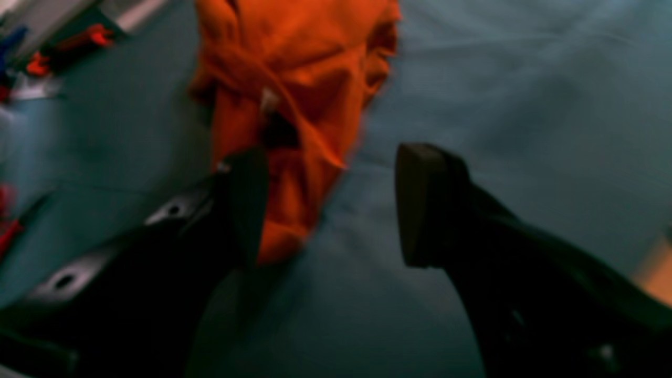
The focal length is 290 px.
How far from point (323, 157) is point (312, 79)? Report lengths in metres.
about 0.060 metres
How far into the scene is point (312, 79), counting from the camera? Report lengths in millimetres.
about 216 millimetres
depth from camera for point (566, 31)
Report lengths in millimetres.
about 261 millimetres
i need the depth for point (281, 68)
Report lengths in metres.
about 0.224 metres
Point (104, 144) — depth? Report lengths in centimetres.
about 31.8 centimetres
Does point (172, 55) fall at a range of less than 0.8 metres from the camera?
yes
